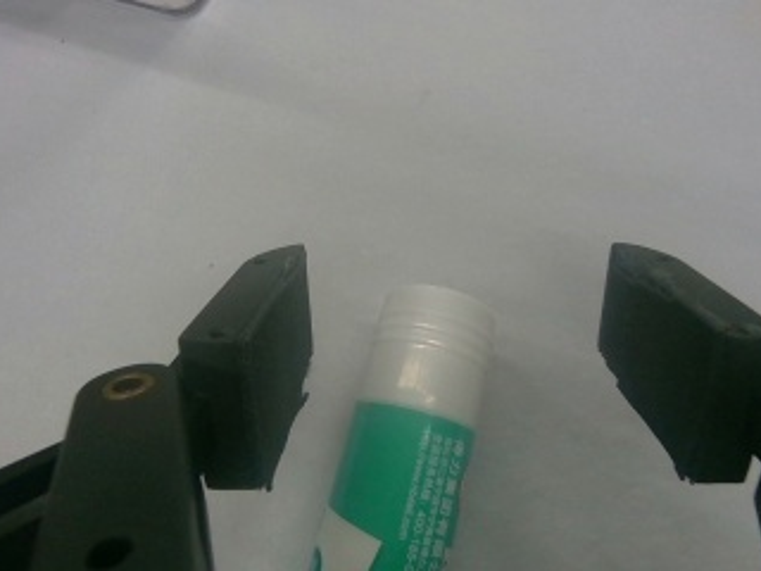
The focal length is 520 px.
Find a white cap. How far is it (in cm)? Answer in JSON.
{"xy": [429, 362], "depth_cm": 10.2}
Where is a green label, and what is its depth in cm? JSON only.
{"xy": [398, 484], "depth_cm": 9.3}
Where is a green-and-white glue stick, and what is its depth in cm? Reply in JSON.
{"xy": [388, 531], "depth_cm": 9.0}
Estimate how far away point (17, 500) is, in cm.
6.2
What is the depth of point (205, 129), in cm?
15.4
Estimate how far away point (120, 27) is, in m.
0.170
